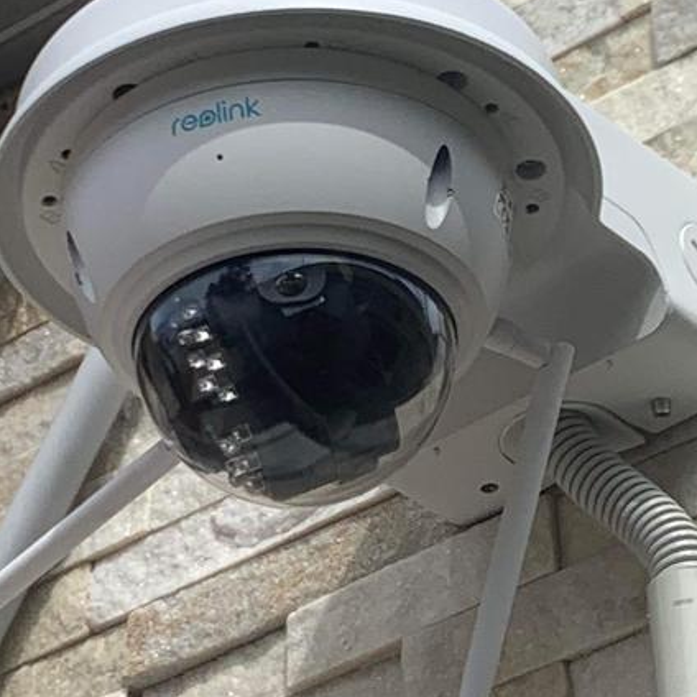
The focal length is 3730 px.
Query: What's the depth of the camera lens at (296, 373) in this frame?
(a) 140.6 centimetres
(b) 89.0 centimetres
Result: b
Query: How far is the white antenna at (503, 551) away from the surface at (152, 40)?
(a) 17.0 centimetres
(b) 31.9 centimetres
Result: a
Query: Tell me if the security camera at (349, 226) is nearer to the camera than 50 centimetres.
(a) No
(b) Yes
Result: a
